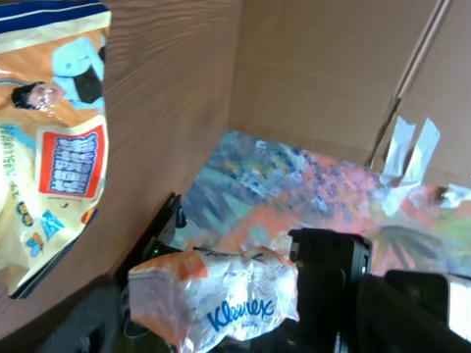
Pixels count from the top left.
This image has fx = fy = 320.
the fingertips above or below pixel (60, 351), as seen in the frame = above
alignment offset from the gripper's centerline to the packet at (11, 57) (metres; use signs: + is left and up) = 0.11, 0.06
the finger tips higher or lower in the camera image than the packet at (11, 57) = lower
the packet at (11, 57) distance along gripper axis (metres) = 0.10
